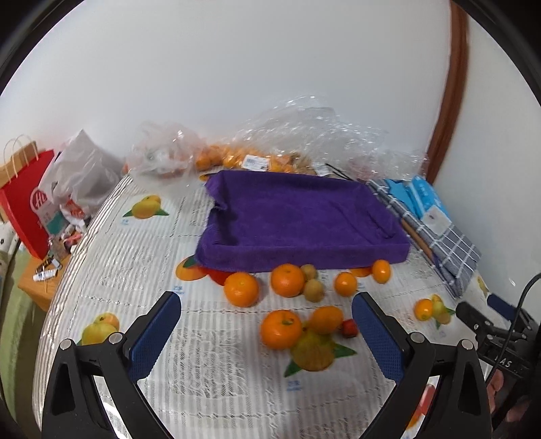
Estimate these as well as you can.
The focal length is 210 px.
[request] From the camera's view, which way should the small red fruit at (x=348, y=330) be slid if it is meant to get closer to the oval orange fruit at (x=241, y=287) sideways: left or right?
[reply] left
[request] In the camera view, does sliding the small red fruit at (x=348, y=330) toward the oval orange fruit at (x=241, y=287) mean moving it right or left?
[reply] left
